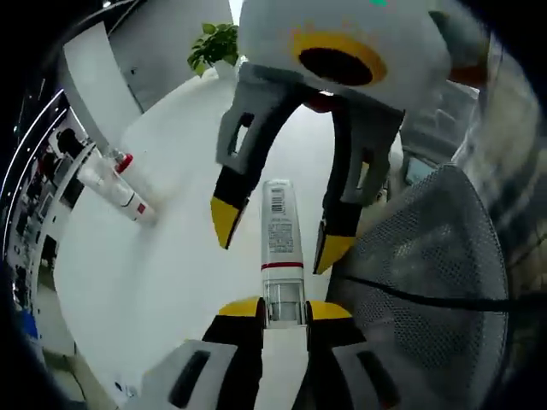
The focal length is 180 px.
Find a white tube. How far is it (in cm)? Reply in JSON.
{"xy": [280, 226], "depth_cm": 12.3}
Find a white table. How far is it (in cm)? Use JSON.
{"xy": [171, 273], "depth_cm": 23.7}
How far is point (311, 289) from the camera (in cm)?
20.9
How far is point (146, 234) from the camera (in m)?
0.280
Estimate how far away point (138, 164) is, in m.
0.418
